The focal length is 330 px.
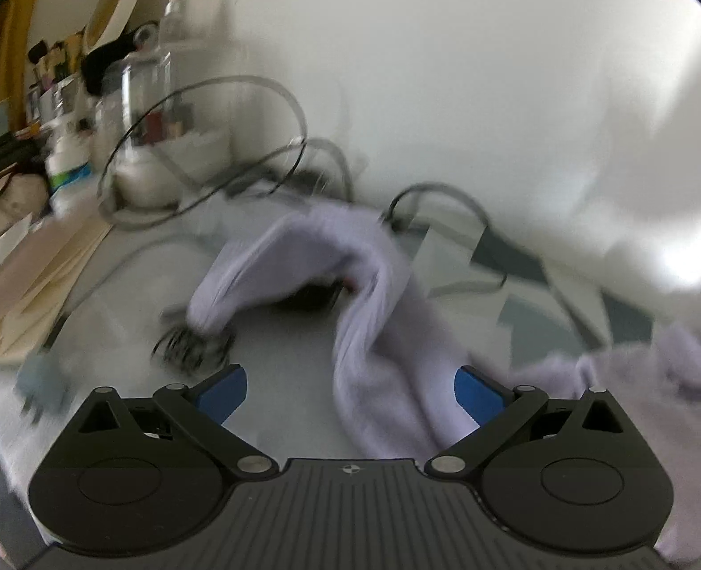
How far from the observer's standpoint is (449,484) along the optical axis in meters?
0.05

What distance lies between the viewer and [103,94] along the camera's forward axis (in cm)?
34.4

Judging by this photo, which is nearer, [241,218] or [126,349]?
[126,349]

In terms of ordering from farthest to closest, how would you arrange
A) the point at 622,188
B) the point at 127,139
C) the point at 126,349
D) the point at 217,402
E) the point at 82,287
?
the point at 127,139 → the point at 622,188 → the point at 82,287 → the point at 126,349 → the point at 217,402

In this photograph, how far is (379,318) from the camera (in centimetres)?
18.2

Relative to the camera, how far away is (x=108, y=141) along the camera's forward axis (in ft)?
1.29

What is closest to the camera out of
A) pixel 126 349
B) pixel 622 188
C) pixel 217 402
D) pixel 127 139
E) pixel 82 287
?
pixel 217 402

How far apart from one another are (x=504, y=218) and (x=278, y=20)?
43.1 centimetres

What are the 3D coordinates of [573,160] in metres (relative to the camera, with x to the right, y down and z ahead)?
(0.266, -0.151, 0.315)

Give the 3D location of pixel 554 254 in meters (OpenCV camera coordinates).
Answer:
(0.271, -0.041, 0.383)

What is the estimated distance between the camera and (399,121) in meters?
0.39

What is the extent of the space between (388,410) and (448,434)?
0.04 m

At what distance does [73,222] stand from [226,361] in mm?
281

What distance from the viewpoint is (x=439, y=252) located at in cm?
36.5

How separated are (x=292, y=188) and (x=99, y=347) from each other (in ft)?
1.10

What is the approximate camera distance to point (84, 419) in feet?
0.21

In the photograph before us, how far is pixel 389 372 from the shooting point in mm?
195

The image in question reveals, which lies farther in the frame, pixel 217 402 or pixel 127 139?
pixel 127 139

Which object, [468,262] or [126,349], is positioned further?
[468,262]

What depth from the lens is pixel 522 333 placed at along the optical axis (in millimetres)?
285

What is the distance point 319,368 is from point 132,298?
0.496ft

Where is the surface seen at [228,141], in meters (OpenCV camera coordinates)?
(-0.205, -0.242, 0.500)

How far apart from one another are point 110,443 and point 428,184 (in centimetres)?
43.4
